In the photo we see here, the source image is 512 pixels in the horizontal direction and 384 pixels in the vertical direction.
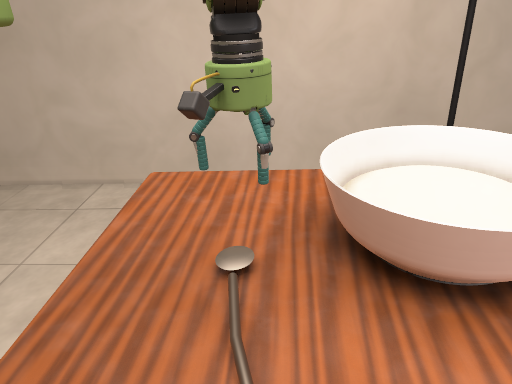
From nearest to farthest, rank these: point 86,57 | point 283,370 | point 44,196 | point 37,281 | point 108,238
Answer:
point 283,370, point 108,238, point 37,281, point 86,57, point 44,196

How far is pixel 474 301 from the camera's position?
0.548m

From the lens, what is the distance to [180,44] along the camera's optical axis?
2.374 metres

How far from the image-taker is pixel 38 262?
1.966 metres

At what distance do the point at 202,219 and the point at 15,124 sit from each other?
253.8 cm

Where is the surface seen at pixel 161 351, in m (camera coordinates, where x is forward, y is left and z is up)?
(0.494, 0.125, -0.210)

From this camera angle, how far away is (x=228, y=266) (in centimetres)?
62.3

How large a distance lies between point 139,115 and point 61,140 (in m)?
0.636

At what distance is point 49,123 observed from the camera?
8.749 ft

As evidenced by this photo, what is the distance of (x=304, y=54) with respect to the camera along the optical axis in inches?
92.60

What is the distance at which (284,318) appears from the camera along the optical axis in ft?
1.759

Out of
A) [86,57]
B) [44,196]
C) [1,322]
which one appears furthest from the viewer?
[44,196]

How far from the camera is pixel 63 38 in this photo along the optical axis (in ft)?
7.889

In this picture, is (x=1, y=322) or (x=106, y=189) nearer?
(x=1, y=322)

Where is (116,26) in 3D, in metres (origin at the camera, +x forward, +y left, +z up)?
(2.352, 0.876, 1.039)

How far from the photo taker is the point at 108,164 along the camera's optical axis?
2.779 metres

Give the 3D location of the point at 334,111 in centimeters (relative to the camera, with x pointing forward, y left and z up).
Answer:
(249.7, -52.3, 53.7)

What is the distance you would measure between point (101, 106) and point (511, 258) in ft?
8.587

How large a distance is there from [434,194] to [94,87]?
2.457 meters

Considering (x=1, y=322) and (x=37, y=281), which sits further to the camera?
(x=37, y=281)

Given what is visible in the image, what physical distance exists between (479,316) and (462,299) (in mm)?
35

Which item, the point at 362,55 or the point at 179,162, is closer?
the point at 362,55

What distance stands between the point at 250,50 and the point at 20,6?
2.598 meters
